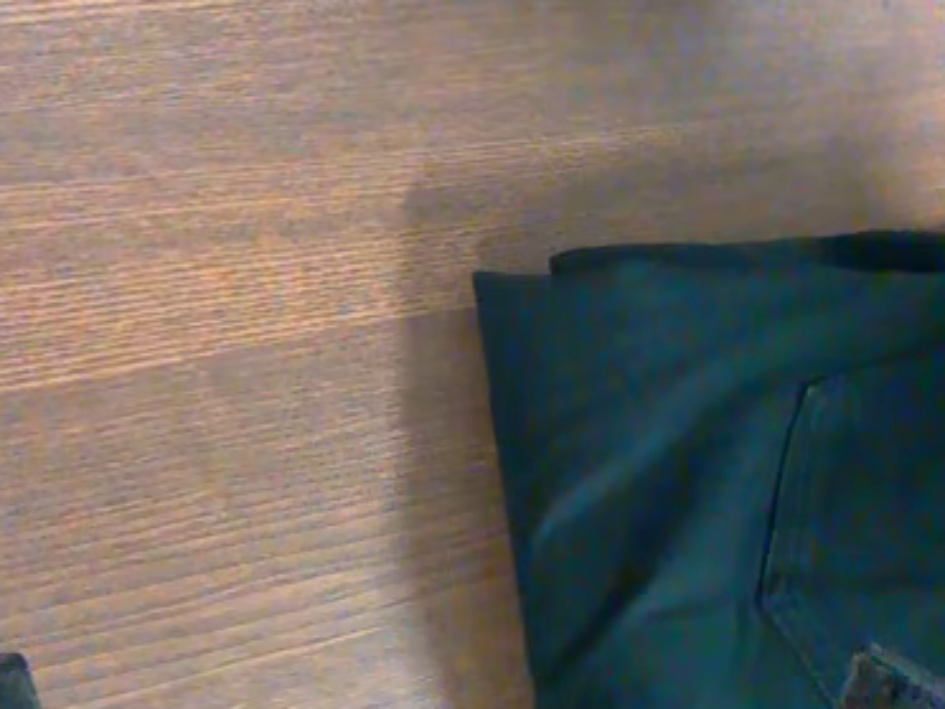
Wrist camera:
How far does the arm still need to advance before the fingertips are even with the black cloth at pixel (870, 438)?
16.7cm.
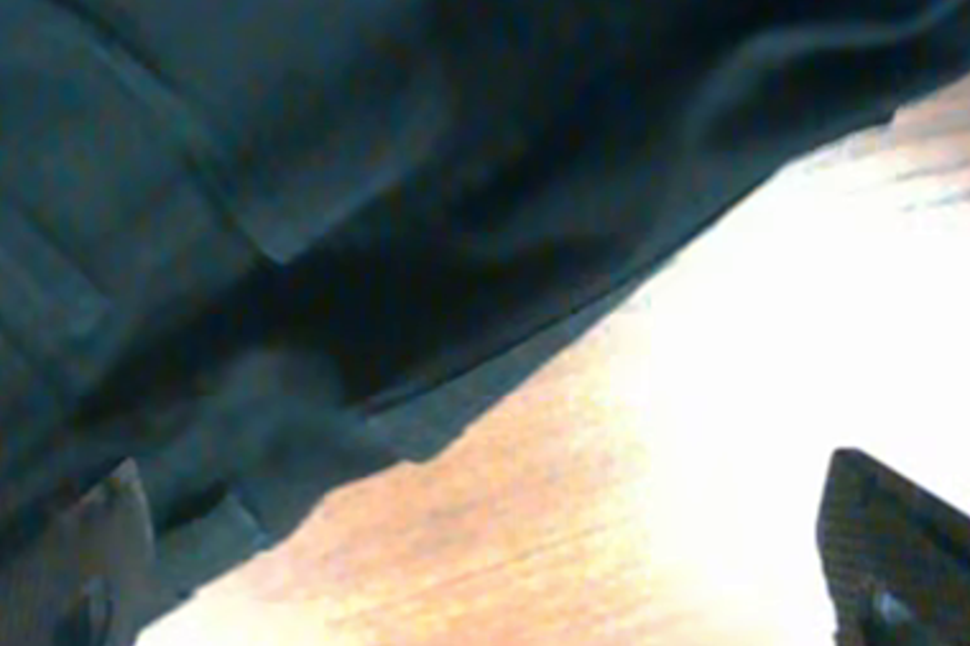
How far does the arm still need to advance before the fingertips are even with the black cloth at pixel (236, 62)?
12.2cm.
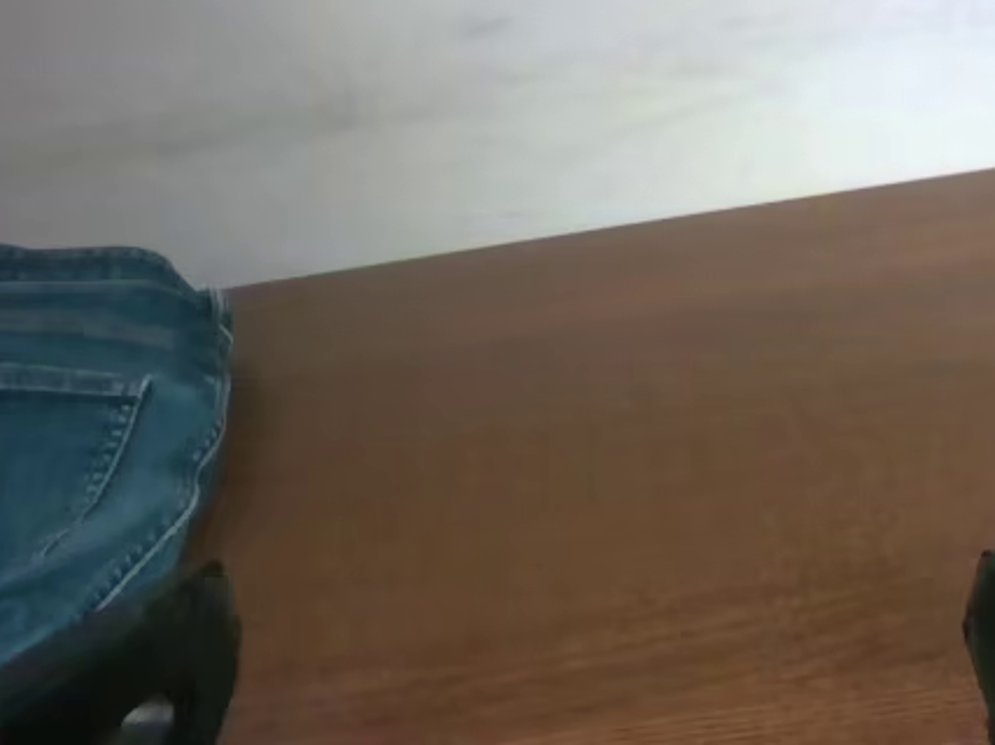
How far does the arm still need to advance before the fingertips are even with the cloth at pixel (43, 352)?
27.8cm.
